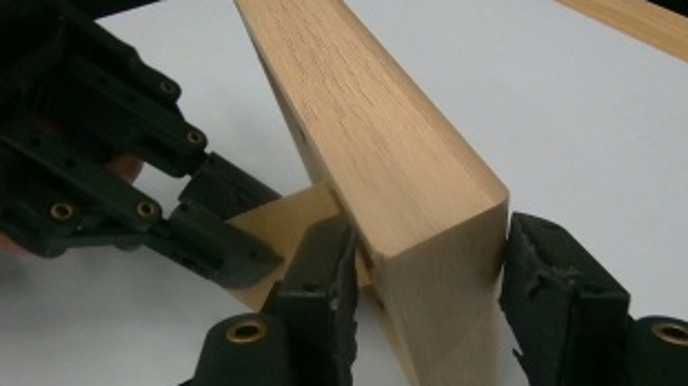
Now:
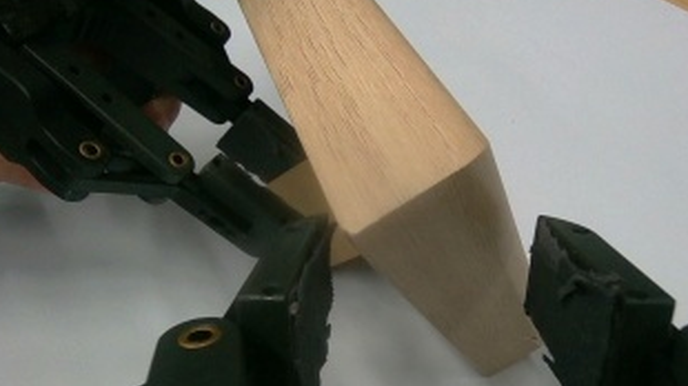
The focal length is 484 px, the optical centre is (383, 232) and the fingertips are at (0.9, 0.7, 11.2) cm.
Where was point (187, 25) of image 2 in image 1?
[138, 88]
